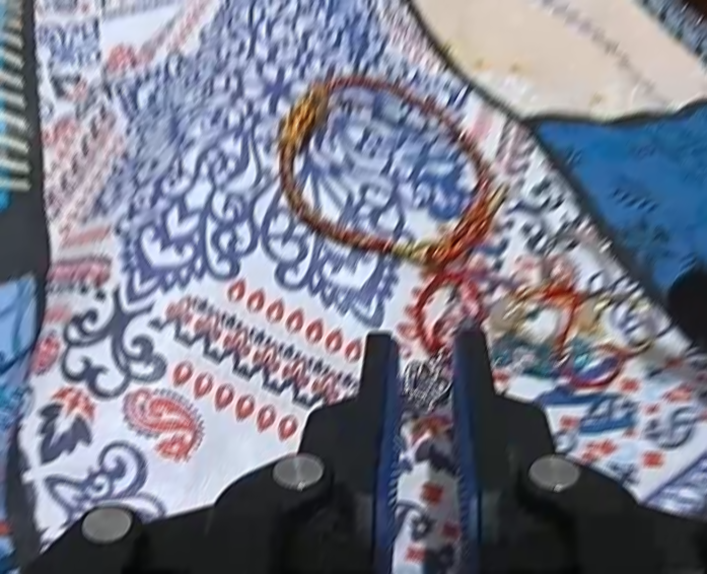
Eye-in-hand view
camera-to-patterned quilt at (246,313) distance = 14.4 cm.
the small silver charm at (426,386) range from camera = 14.4 cm.
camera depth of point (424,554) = 11.8 cm.
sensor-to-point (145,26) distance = 23.3 cm.
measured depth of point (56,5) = 22.9 cm.
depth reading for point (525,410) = 10.0 cm.
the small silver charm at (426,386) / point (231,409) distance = 4.5 cm.
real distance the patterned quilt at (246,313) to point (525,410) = 7.1 cm.
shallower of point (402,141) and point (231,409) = Point (231,409).
